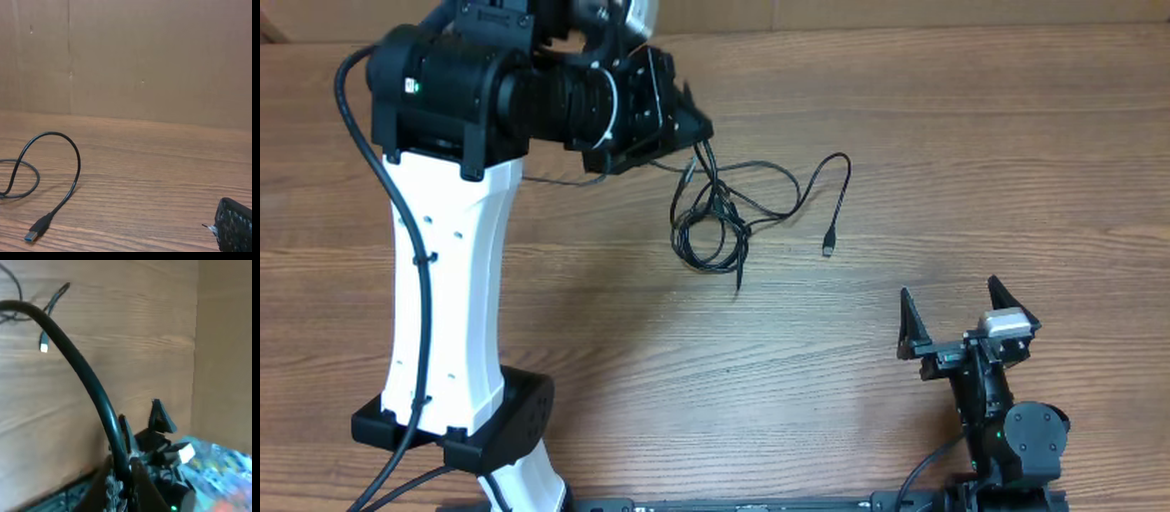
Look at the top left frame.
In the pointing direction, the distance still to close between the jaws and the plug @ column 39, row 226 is 14.5 cm.
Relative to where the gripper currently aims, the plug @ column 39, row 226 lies 9.0 cm left and 17.7 cm down.
